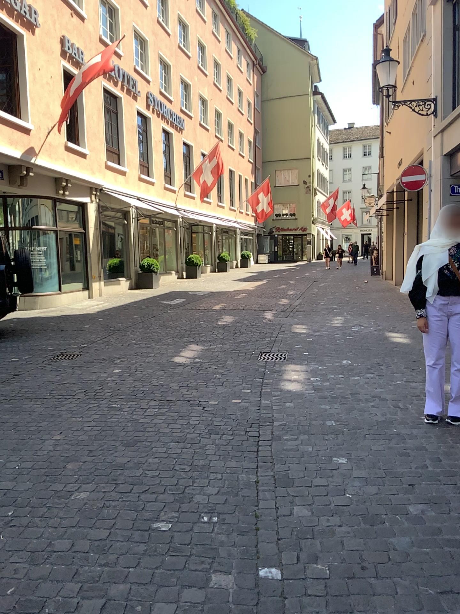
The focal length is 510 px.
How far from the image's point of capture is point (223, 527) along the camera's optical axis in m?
2.54

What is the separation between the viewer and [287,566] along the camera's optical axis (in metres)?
2.21

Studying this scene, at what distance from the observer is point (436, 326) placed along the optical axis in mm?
3812

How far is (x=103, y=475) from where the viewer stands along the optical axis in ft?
10.2

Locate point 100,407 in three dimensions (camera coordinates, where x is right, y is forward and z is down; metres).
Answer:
(-1.14, 4.49, 0.90)

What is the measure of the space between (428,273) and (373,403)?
50.4 inches

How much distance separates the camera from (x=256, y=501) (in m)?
2.81

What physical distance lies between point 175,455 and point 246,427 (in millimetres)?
758

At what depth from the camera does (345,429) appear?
152 inches

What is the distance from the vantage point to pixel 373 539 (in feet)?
7.84

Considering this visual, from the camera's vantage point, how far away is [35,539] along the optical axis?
2404 mm

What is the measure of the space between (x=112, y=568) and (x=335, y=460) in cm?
164

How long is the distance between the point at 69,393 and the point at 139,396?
703mm

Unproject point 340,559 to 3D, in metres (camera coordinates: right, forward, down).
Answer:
(0.48, 2.25, 1.11)

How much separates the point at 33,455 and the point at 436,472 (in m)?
2.59

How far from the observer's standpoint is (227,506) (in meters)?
2.75

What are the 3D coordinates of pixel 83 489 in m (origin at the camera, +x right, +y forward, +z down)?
(-0.84, 2.93, 1.05)
